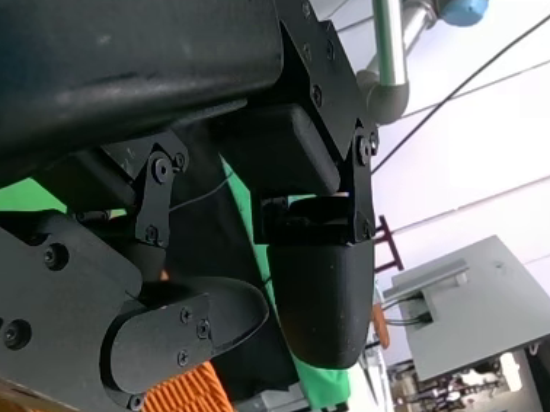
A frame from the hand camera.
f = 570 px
What's the depth to pixel <438, 130> in m?
1.90 metres.
how far pixel <380, 204> from pixel <440, 165>
I need it in m.
0.24 metres.
What's the distance to pixel <492, 188> from the camera position in m?
1.88 metres.
what depth is pixel <546, 323> at
I need it in m.
1.20 metres.
Is pixel <440, 165> more remote from the camera than pixel <434, 283>? Reply YES or NO.
YES.
How far back from the lens is pixel <527, 206> in m?
1.90 metres.
Is the camera more than 3 metres away from pixel <380, 204>? Reply YES or NO.
NO.
